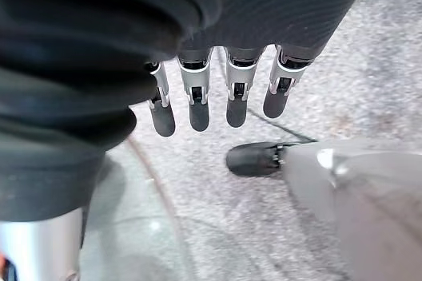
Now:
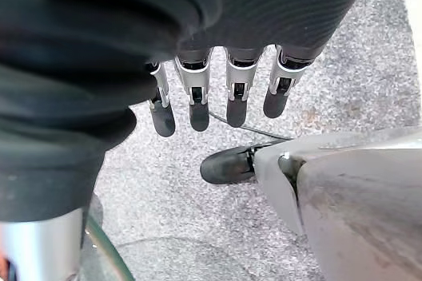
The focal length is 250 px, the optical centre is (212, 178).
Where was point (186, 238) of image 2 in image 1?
[201, 220]
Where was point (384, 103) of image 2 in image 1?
[418, 121]
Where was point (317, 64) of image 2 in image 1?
[358, 73]
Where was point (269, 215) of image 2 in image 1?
[284, 212]
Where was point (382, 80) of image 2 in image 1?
[419, 98]
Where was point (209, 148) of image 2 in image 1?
[238, 138]
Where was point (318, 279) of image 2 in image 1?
[320, 280]
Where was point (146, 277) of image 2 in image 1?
[156, 252]
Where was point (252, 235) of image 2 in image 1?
[264, 229]
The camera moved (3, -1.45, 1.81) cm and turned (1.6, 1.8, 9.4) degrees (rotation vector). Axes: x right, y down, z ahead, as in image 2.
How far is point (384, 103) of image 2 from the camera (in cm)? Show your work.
In image 1: (418, 121)
Lens distortion: small
Corrected for the turn = (418, 121) rotated by (-1.6, -1.8, -9.4) degrees = (393, 98)
Shift in x = 393 - 384 = 9 px, too small to triangulate
Depth: about 50.5 cm
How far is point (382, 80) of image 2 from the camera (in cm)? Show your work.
In image 1: (419, 98)
Lens distortion: small
Corrected for the turn = (419, 98) rotated by (-1.6, -1.8, -9.4) degrees = (390, 77)
Shift in x = 390 - 382 = 8 px, too small to triangulate
Depth: about 50.2 cm
